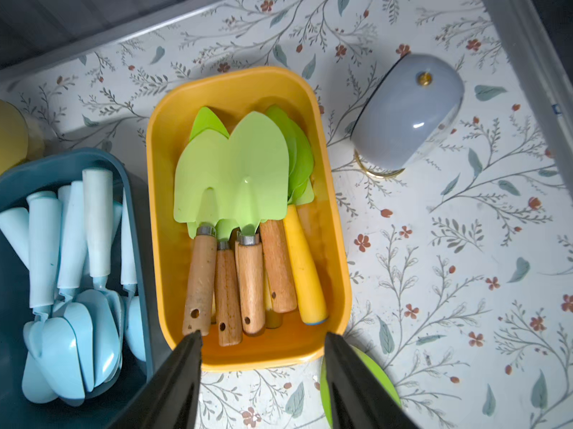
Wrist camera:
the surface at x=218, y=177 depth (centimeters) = 24.0
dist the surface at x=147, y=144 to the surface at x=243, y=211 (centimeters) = 10.8
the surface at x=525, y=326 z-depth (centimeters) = 25.9
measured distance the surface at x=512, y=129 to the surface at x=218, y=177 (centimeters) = 31.7
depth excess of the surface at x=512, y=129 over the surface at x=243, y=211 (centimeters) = 6.0
